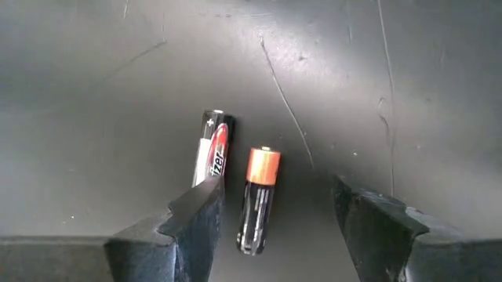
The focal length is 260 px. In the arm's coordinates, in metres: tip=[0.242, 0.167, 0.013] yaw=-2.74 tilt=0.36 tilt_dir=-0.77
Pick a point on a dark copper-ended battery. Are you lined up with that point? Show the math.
Dark copper-ended battery: pixel (263, 157)
Going straight down, the gripper lands at: (277, 180)
Error right in the image ≈ -0.006 m
Error up in the image ≈ 0.010 m
Image right, in the arm's axes = (cos(yaw), sin(yaw)) = (cos(-2.74), sin(-2.74)) = (-0.920, -0.391)
Image up, in the arm's axes = (-sin(yaw), cos(yaw)) = (0.391, -0.920)
Move = error right · image right + error up · image up = -0.006 · (-0.920, -0.391) + 0.010 · (0.391, -0.920) = (0.009, -0.007) m
Target = tip + move = (0.242, 0.167) + (0.009, -0.007) = (0.251, 0.160) m
Length of the move = √(0.009² + (-0.007)²) = 0.011 m
Lined up (within 0.02 m)? 0.011 < 0.02, so yes
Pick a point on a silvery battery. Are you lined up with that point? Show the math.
Silvery battery: pixel (216, 121)
Going straight down, the gripper lands at: (277, 180)
Error right in the image ≈ -0.029 m
Error up in the image ≈ 0.029 m
Image right, in the arm's axes = (cos(yaw), sin(yaw)) = (cos(-2.74), sin(-2.74)) = (-0.920, -0.391)
Image up, in the arm's axes = (-sin(yaw), cos(yaw)) = (0.391, -0.920)
Move = error right · image right + error up · image up = -0.029 · (-0.920, -0.391) + 0.029 · (0.391, -0.920) = (0.038, -0.015) m
Target = tip + move = (0.242, 0.167) + (0.038, -0.015) = (0.280, 0.152) m
Length of the move = √(0.038² + (-0.015)²) = 0.041 m
Lined up (within 0.02 m)? 0.041 ≥ 0.02, so no
